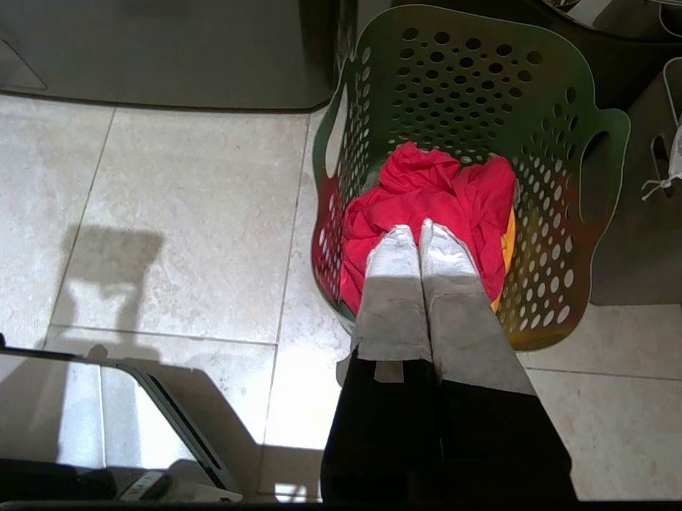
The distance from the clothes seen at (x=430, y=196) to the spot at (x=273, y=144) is 355 mm.
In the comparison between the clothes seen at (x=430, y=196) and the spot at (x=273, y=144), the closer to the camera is the clothes seen at (x=430, y=196).
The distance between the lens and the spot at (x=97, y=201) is 762 mm.
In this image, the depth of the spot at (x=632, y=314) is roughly 717 mm.
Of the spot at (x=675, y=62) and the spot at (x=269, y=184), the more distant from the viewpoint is the spot at (x=269, y=184).
